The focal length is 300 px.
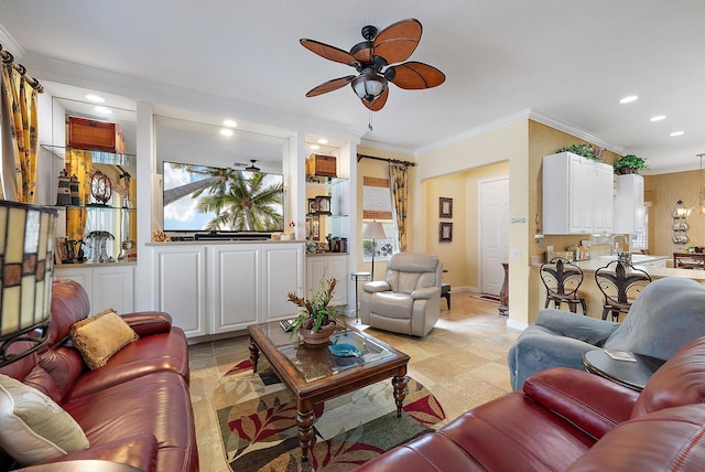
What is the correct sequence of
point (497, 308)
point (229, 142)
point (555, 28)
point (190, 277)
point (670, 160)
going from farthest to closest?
point (670, 160), point (497, 308), point (229, 142), point (190, 277), point (555, 28)

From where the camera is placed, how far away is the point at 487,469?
1.00 m

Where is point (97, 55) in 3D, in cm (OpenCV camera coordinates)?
(-225, -159, 262)

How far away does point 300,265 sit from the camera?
3842mm

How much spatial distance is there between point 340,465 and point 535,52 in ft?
11.2

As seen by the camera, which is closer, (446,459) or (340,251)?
(446,459)

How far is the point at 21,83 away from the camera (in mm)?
2410

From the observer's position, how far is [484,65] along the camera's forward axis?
2.76 metres

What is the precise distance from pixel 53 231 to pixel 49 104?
11.9ft

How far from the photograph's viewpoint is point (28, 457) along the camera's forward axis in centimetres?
85

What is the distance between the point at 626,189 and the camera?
208 inches

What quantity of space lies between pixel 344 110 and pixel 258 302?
2611 millimetres

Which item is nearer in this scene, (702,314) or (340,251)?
(702,314)

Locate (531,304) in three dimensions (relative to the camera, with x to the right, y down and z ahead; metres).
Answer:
(2.33, 0.90, 3.85)

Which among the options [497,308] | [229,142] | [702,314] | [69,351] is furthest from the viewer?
[497,308]

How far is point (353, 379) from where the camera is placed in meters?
1.77

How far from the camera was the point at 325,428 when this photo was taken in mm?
1919

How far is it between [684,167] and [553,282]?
624 centimetres

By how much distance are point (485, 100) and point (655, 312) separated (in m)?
2.75

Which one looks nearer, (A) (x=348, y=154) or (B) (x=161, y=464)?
(B) (x=161, y=464)

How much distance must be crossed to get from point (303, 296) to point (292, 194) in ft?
4.61

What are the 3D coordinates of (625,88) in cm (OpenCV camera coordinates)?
(291, -157, 316)

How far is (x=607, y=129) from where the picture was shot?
443cm
